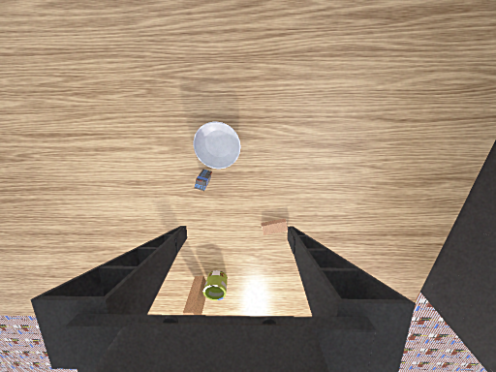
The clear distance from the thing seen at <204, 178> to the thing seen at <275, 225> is 0.146 m.
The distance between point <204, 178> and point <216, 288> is 0.319 m.
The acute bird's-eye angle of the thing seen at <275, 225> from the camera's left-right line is 14 deg.
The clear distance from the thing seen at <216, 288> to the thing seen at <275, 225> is 0.162 m.
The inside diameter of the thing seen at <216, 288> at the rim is 0.046 m.
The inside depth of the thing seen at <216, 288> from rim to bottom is 0.039 m.
